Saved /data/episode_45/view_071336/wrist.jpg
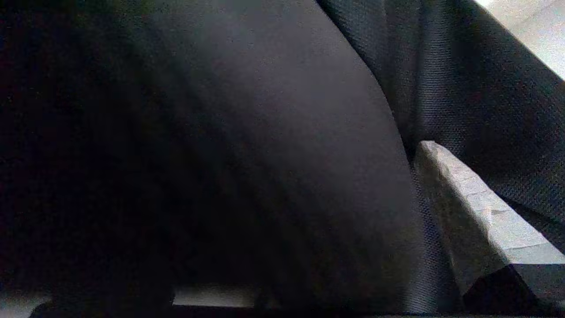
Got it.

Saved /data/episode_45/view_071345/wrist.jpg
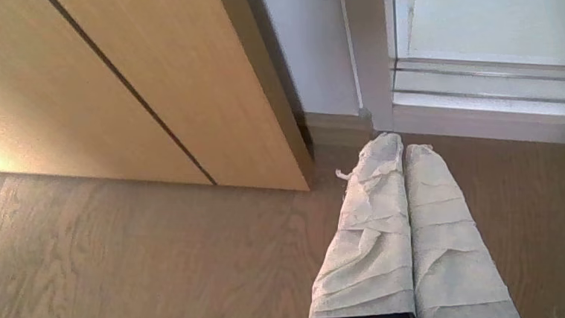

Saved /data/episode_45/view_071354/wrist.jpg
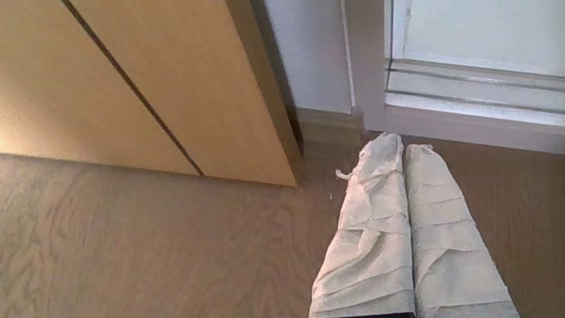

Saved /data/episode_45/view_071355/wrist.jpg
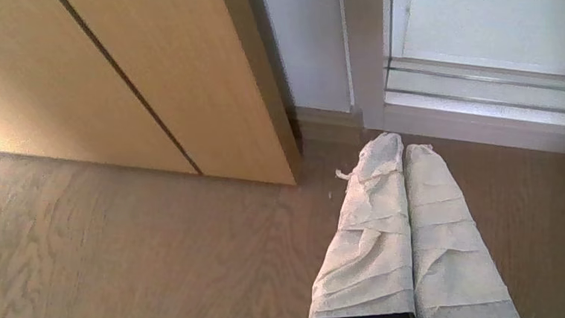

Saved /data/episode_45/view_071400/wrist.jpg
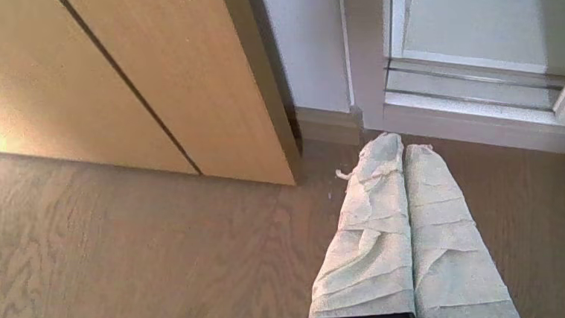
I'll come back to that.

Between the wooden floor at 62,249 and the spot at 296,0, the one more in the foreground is the spot at 296,0.
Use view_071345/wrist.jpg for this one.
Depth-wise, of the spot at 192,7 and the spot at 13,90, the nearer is the spot at 192,7.
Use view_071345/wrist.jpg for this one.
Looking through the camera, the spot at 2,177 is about 890 millimeters away.
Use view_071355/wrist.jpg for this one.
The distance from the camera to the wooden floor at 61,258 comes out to 773 millimeters.
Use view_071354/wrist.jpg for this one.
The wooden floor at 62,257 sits 777 millimeters from the camera.
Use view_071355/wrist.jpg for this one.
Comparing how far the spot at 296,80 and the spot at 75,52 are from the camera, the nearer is the spot at 75,52.
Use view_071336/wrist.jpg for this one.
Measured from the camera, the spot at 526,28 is 443 millimeters away.
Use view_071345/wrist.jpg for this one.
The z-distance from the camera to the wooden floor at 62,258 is 803 millimeters.
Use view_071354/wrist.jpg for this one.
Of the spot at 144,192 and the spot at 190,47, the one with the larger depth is the spot at 144,192.
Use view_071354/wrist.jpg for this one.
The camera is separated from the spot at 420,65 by 757 millimeters.
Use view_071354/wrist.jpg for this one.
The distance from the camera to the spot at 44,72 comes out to 582 millimeters.
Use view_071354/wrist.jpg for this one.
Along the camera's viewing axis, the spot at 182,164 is 742 millimeters out.
